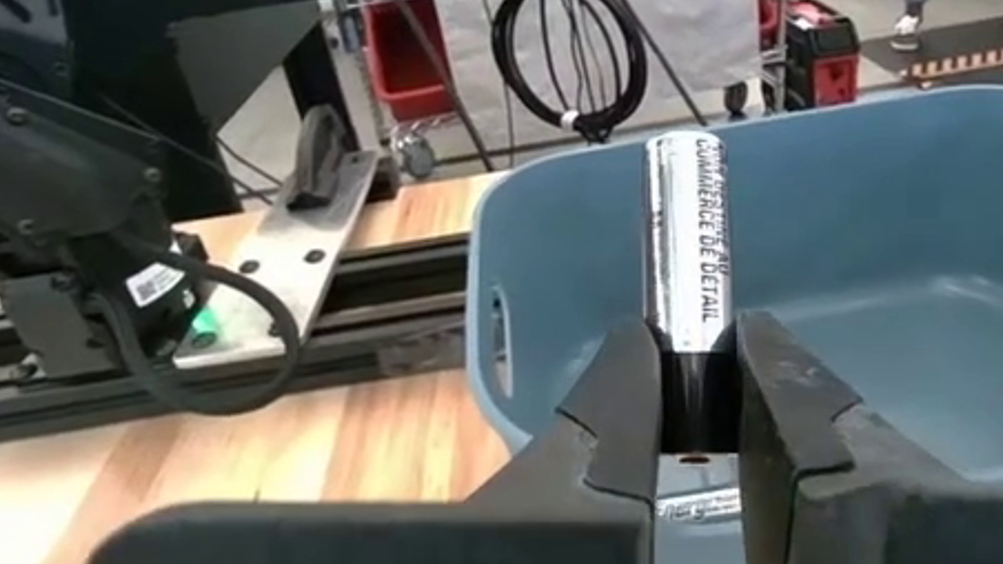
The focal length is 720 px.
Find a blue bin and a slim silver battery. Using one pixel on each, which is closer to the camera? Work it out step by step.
Blue bin: pixel (986, 274), depth ≈ 27.3 cm
Slim silver battery: pixel (691, 263), depth ≈ 10.7 cm
Compare the depths: 10.7 < 27.3
Closer: slim silver battery
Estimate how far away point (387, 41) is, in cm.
184.5
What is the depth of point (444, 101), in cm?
188.9
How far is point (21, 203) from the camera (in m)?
0.23
